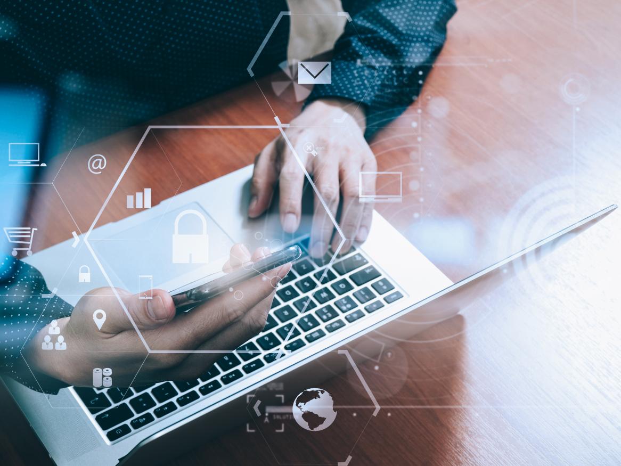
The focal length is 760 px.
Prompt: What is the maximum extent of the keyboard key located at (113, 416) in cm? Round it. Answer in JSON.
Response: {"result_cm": 3}

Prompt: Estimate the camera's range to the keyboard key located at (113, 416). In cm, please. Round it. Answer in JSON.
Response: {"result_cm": 58}

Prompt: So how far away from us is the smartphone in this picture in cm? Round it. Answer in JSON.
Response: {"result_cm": 57}

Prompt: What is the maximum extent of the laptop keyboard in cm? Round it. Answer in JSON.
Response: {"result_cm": 26}

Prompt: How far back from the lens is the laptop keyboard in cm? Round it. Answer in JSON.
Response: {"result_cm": 62}

